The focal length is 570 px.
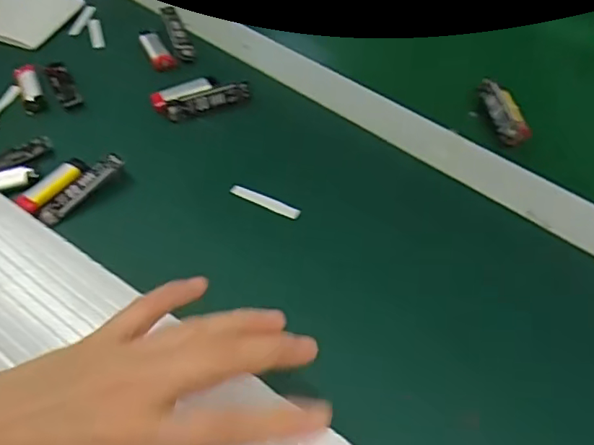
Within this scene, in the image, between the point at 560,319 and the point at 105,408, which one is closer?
the point at 105,408

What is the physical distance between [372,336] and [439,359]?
47 mm

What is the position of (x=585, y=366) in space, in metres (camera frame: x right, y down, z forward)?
(0.167, 0.083, 0.343)

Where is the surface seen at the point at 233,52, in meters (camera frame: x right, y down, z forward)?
(-0.056, -0.150, 0.499)

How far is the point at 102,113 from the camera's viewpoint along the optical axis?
0.444 m

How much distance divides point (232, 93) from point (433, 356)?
0.245 meters

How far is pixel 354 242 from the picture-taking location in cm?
43.0

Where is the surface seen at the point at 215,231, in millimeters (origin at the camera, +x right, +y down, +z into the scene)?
(-62, 7, 429)

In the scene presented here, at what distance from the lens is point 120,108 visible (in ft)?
1.461

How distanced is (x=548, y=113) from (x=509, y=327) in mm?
599

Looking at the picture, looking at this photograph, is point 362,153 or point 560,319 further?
point 362,153

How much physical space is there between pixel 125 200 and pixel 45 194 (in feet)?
0.183

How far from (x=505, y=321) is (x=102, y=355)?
0.261 metres

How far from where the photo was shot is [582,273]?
355 mm

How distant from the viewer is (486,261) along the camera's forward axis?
0.393 metres

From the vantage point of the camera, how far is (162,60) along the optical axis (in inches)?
18.86

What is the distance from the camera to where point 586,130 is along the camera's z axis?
2.740ft

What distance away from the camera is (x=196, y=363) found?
0.760ft

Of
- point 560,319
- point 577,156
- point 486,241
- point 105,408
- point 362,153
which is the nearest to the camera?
point 105,408

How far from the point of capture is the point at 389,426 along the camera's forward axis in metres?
0.389

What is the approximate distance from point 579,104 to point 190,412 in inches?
31.43

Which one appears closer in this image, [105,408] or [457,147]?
[105,408]

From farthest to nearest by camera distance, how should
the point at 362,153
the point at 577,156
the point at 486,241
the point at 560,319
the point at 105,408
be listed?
the point at 577,156, the point at 362,153, the point at 486,241, the point at 560,319, the point at 105,408
